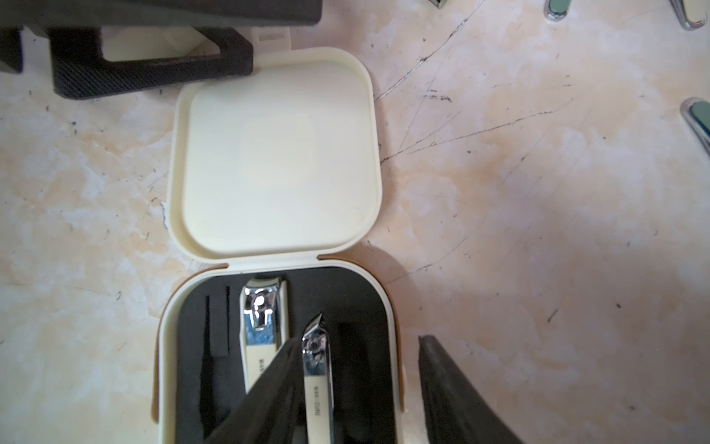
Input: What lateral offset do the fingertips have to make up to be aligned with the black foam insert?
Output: 0.012 m left
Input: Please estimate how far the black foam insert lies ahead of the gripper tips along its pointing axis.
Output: 0.034 m
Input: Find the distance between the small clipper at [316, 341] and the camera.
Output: 0.118 m
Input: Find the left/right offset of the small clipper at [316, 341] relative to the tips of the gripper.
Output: 0.019 m left
